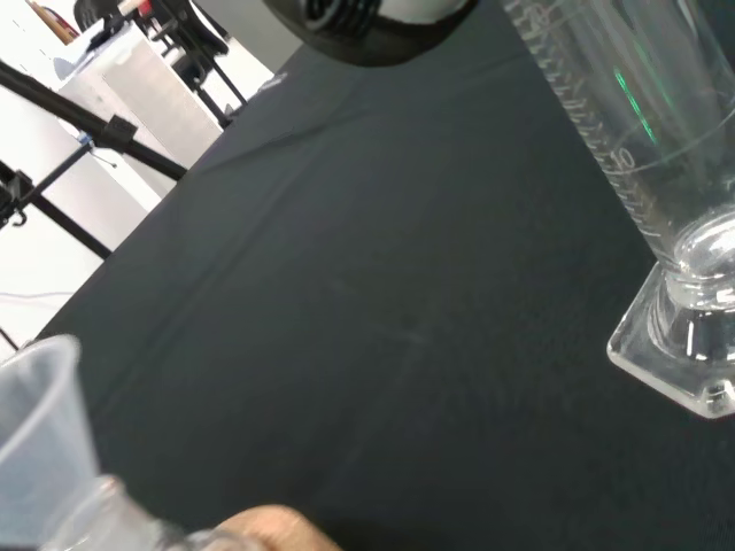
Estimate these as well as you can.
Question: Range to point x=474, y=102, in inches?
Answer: 19.0 in

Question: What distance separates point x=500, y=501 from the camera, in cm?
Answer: 23.7 cm

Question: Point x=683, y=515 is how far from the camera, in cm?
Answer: 19.8 cm

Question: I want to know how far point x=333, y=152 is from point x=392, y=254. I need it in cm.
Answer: 20.1 cm

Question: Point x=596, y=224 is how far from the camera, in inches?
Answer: 12.3 in

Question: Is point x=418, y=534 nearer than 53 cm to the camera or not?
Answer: yes

